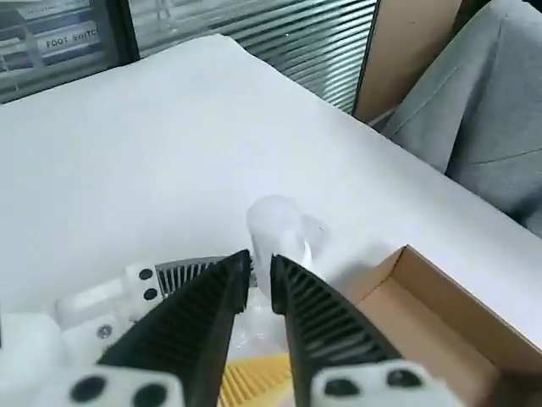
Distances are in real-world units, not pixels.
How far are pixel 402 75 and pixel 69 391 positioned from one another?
4.700 ft

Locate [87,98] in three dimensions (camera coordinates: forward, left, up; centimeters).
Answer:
(57.6, 28.8, 15.7)

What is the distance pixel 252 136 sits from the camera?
21.31 inches

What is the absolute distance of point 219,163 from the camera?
50.3 centimetres

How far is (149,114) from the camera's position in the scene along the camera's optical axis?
22.07 inches

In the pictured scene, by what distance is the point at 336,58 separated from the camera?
1.032 m

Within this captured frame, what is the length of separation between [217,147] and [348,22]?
647 millimetres

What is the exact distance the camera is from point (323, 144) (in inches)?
21.27

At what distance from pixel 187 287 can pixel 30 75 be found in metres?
0.628

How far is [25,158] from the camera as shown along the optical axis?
1.602 feet

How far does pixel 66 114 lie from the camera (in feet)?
1.799

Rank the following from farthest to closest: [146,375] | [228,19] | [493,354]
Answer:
[228,19], [493,354], [146,375]

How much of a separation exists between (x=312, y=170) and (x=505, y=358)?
29.1 cm

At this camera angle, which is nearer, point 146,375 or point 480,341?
point 146,375

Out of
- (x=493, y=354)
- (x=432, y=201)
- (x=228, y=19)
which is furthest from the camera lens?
(x=228, y=19)

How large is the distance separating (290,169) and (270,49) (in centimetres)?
46.8

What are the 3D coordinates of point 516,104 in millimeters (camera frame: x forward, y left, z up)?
(426, -263, 110)

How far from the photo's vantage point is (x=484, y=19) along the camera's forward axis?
421mm

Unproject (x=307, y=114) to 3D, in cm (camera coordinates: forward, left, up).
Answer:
(58.2, -4.3, 13.5)

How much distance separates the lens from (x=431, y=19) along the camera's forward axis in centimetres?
122.6

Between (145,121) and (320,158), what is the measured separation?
25.6 cm

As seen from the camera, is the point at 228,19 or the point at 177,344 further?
the point at 228,19

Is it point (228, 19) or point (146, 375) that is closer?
point (146, 375)
